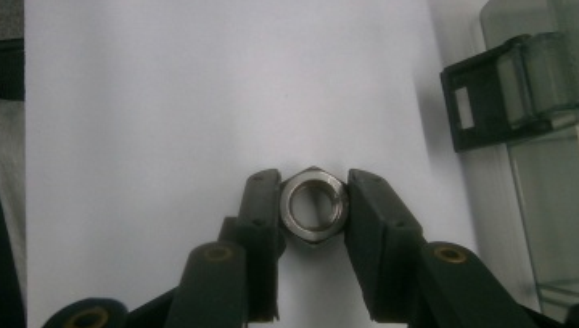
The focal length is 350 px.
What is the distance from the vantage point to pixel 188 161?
0.116 meters

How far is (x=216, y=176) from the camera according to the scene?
11.5 cm

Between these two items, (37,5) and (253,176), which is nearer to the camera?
(253,176)

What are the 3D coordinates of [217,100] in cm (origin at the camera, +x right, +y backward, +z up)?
(-2.4, -11.9, 2.2)

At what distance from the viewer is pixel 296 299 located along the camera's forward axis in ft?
0.358

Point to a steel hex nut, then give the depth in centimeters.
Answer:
(312, 206), 9.8 centimeters

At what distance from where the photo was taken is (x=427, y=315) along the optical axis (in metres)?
0.064

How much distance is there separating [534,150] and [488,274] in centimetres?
6.0

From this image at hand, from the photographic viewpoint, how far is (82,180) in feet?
0.373

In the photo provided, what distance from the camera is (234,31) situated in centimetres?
12.3

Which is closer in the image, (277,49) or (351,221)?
(351,221)

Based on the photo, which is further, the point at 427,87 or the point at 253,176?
the point at 427,87

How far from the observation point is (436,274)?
2.38 inches

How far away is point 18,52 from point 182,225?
243 mm

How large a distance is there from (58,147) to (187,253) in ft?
0.186

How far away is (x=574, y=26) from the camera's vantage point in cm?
8.4

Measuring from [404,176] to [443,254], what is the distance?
52 mm

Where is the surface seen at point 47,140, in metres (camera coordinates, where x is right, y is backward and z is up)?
(-0.082, -0.116, 0.008)
